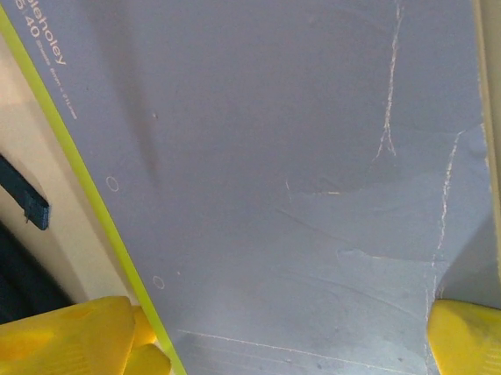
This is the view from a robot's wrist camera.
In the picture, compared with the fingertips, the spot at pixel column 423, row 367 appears lower.
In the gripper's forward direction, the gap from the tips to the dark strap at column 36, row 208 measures 91 mm.
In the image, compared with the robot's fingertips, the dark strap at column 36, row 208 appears higher.
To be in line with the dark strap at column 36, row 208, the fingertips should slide 134 mm left.
